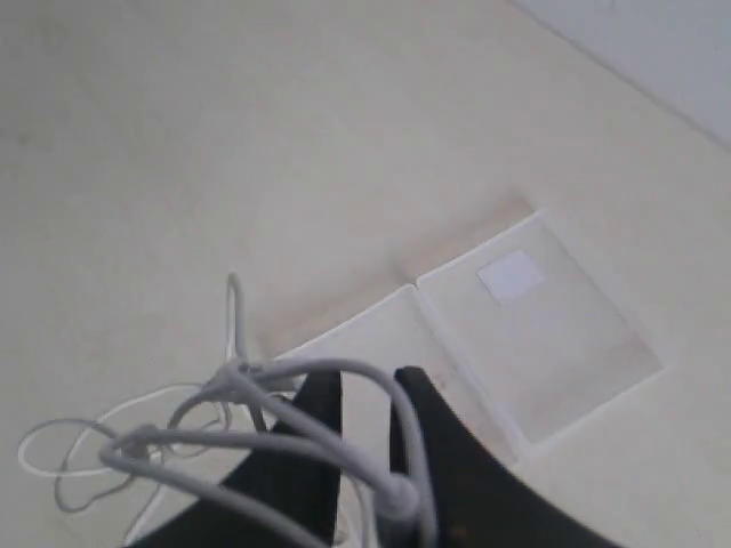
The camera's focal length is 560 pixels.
the surface at (578, 410) depth:
307 millimeters
the surface at (514, 248)–the surface at (473, 373) distance:
85 millimeters
the surface at (690, 332) depth estimate:
321 millimeters
